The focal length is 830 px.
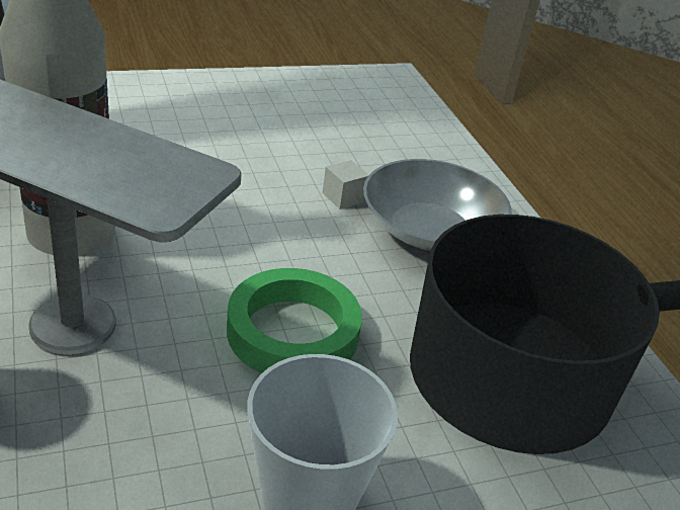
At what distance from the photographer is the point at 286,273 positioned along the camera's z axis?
691 mm

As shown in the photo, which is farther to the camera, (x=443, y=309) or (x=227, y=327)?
(x=227, y=327)

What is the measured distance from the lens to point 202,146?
0.883 m

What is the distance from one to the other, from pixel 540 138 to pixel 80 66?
2.093 meters

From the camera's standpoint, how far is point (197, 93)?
3.198 feet

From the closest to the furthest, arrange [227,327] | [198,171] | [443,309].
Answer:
[198,171], [443,309], [227,327]

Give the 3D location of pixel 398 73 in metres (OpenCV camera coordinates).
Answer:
(0.076, -0.238, 1.086)

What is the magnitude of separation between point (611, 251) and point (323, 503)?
0.313 metres

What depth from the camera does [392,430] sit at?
0.490 m

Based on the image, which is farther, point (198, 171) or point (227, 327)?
point (227, 327)

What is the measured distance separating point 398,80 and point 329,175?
0.303 metres

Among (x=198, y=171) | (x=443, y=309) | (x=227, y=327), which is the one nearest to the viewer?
(x=198, y=171)

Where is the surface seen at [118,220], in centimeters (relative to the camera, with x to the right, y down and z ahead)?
(-13.0, -2.1, 48.9)

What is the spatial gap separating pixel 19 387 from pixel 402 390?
28.0 centimetres

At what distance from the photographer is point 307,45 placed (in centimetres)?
287.6

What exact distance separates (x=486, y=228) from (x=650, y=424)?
197 millimetres

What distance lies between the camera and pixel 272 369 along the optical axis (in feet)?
1.699

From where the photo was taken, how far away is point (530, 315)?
0.718m

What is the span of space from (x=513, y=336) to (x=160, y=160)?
330 millimetres

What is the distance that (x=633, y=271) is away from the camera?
2.080 ft

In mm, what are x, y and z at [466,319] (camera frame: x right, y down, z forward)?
(108, 55, 703)

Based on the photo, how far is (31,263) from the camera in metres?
0.700
